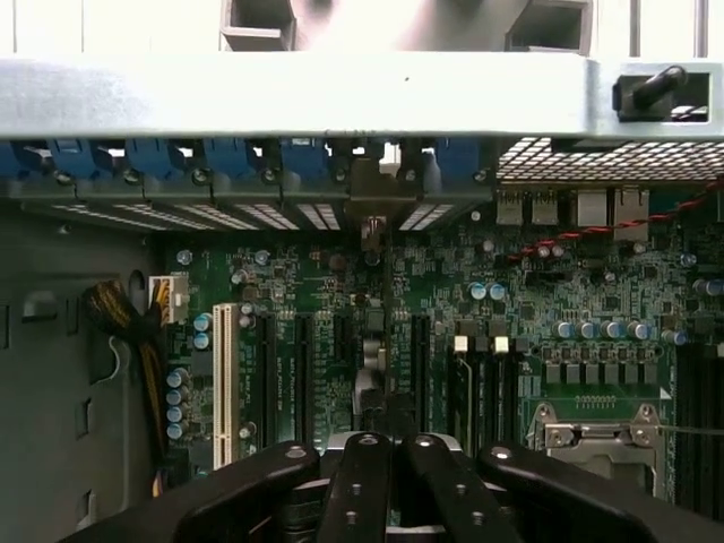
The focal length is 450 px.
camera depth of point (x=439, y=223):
20.2 cm
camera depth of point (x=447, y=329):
23.6 cm
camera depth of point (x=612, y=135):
9.0 cm
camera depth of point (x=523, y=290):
23.6 cm
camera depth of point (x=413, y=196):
13.0 cm
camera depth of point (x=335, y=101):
8.8 cm
